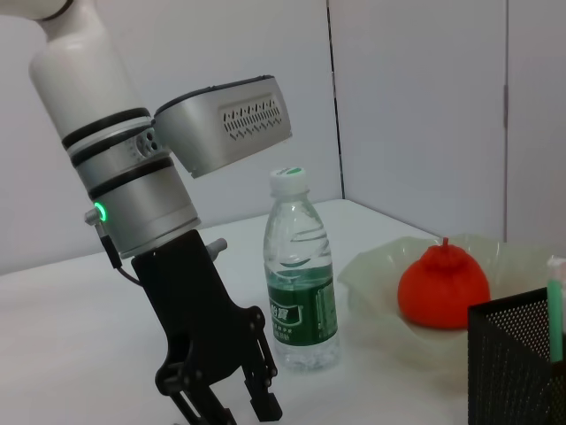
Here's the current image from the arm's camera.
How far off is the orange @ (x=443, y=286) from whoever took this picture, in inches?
19.9 inches
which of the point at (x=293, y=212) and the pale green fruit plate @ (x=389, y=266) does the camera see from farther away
the pale green fruit plate @ (x=389, y=266)
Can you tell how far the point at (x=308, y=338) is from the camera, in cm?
46.0 centimetres
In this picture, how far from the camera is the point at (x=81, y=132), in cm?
31.4 centimetres
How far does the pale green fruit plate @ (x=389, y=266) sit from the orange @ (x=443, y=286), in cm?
8.2 centimetres
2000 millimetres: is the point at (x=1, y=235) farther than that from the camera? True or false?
false
